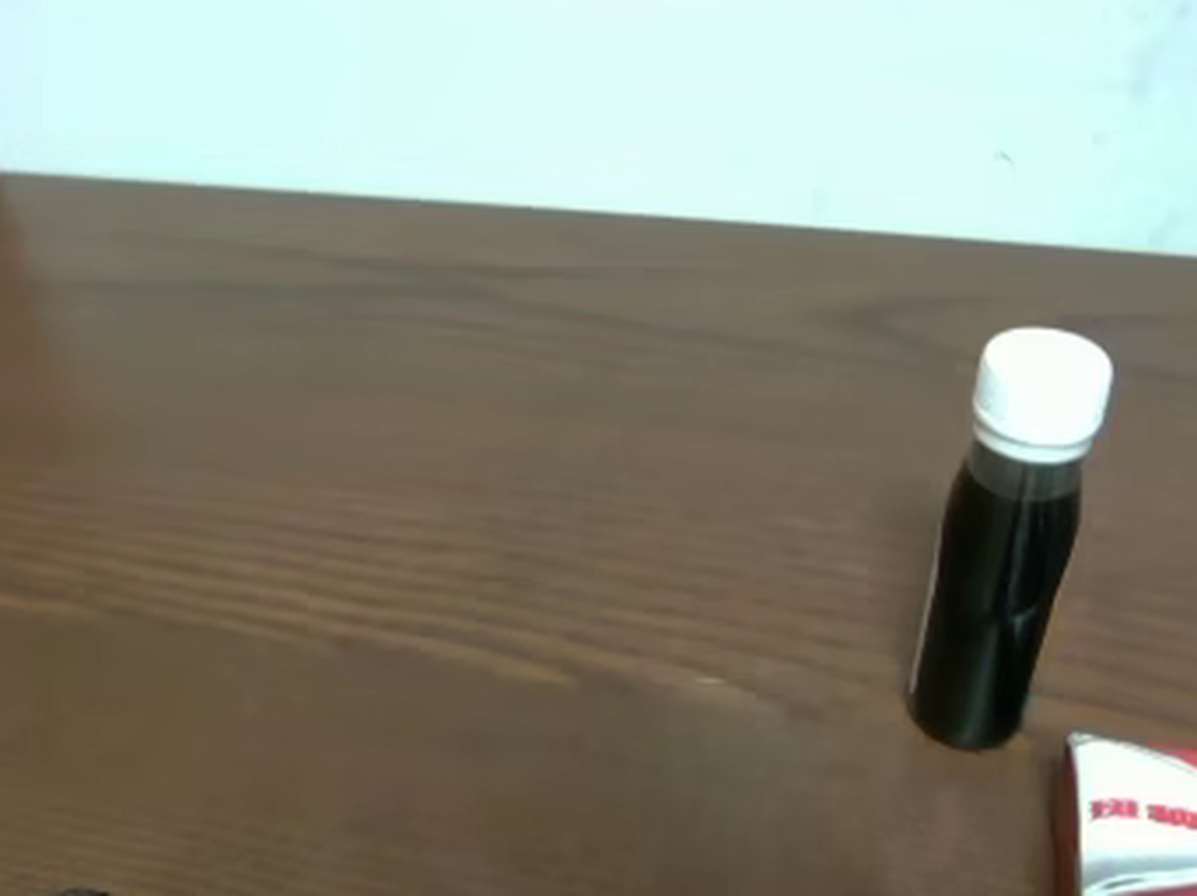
width across the bottle (cm)	3.1
true distance the red box at pixel (1184, 820) to the bottle at pixel (1044, 369) (cm)	10.7
